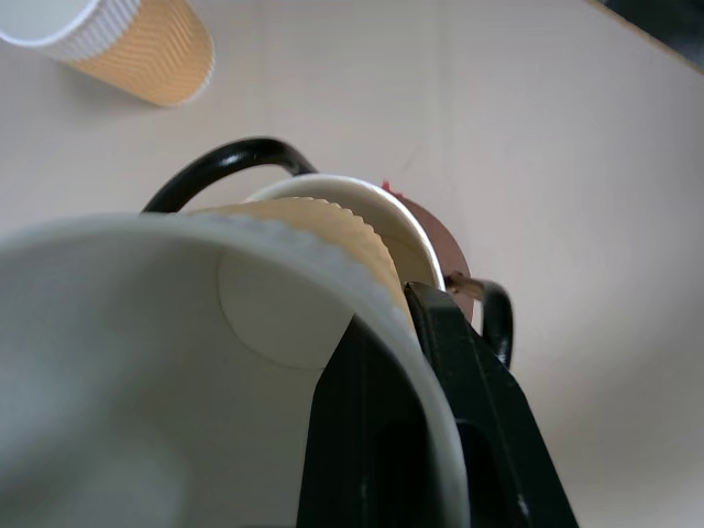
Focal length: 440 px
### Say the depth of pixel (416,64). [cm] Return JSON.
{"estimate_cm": 22.3}

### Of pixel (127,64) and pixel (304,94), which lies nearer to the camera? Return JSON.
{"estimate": "pixel (127,64)"}

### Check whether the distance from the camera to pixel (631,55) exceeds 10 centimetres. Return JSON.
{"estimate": true}

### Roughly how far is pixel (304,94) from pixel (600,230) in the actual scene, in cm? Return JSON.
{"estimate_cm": 16.7}

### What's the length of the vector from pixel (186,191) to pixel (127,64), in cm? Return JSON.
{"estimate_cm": 11.2}

